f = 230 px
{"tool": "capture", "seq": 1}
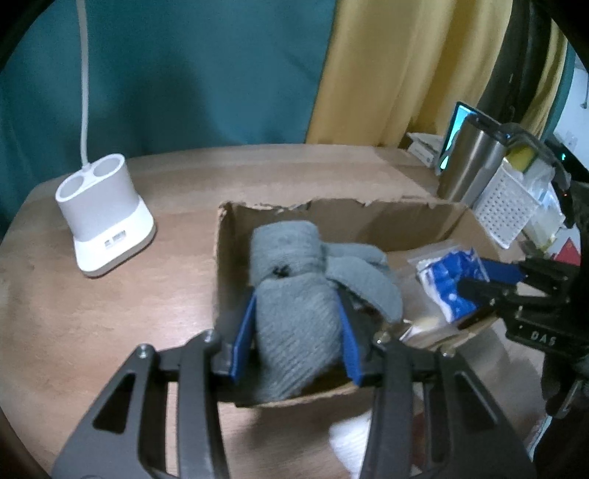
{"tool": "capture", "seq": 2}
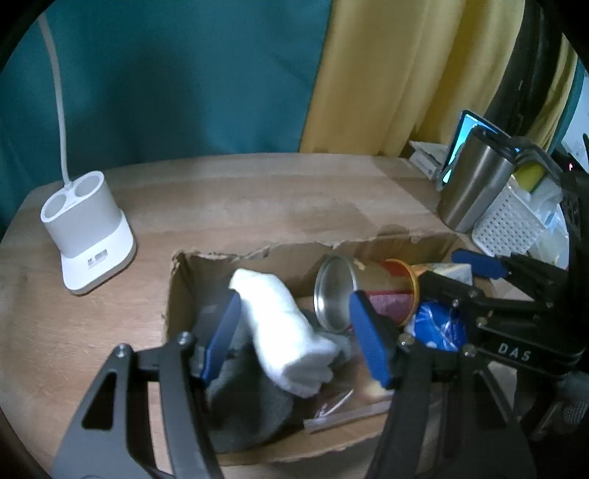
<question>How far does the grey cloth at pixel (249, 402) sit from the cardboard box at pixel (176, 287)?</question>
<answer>~7.9cm</answer>
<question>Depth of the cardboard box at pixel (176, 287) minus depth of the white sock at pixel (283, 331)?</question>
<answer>~2.2cm</answer>
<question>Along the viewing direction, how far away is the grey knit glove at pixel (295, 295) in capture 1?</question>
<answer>~10.0cm</answer>
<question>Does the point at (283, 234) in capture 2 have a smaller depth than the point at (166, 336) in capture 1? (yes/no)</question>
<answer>no</answer>
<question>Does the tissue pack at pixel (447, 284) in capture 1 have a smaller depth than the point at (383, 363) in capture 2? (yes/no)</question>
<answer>no</answer>
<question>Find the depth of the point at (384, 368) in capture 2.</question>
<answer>~6.6cm</answer>
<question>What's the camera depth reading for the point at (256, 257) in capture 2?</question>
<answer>~14.5cm</answer>
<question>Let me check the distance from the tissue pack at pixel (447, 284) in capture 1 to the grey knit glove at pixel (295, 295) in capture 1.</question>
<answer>~13.4cm</answer>
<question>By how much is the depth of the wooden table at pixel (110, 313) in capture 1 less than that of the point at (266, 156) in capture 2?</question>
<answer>21.6cm</answer>
